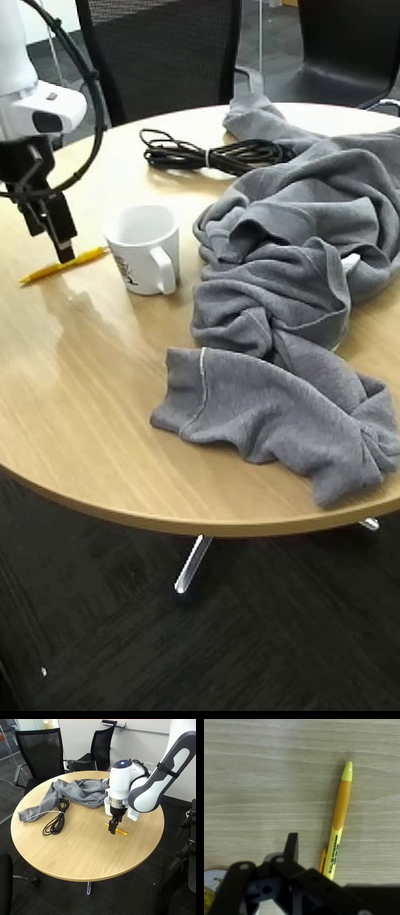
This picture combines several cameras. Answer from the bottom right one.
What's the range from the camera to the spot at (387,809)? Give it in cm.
17.8 cm
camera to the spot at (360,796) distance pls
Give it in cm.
17.5 cm
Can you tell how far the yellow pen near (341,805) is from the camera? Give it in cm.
17.1 cm
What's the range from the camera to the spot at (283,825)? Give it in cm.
18.7 cm
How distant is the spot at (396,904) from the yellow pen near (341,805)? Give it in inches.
4.0 in
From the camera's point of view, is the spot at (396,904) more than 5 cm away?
yes
